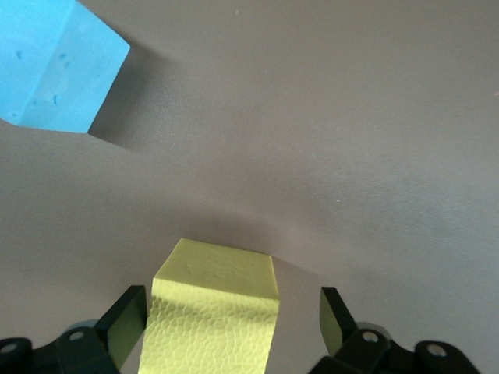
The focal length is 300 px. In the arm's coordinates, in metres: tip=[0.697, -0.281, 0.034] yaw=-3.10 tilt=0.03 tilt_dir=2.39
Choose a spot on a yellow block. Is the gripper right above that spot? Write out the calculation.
Yellow block: at (212, 319)
Going straight down, the gripper lands at: (232, 304)
Gap right in the image ≈ -0.009 m
Gap up in the image ≈ 0.004 m
Image right, in the arm's axes = (cos(yaw), sin(yaw)) = (cos(-3.10), sin(-3.10)) = (-0.999, -0.042)
Image up, in the arm's axes = (-sin(yaw), cos(yaw)) = (0.042, -0.999)
Move = gap right × image right + gap up × image up = -0.009 × (-0.999, -0.042) + 0.004 × (0.042, -0.999) = (0.009, -0.004) m
Target = tip + move = (0.697, -0.281) + (0.009, -0.004) = (0.706, -0.285) m
Distance to move = √(0.009² + (-0.004)²) = 0.010 m
Lined up (within 0.02 m)? 0.010 < 0.02, so yes
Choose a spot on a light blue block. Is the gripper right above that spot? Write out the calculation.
Light blue block: at (63, 58)
Going straight down, the gripper lands at: (232, 304)
Gap right in the image ≈ -0.072 m
Gap up in the image ≈ 0.125 m
Image right, in the arm's axes = (cos(yaw), sin(yaw)) = (cos(-3.10), sin(-3.10)) = (-0.999, -0.042)
Image up, in the arm's axes = (-sin(yaw), cos(yaw)) = (0.042, -0.999)
Move = gap right × image right + gap up × image up = -0.072 × (-0.999, -0.042) + 0.125 × (0.042, -0.999) = (0.077, -0.122) m
Target = tip + move = (0.697, -0.281) + (0.077, -0.122) = (0.774, -0.403) m
Distance to move = √(0.077² + (-0.122)²) = 0.144 m
Lined up (within 0.02 m)? 0.144 ≥ 0.02, so no
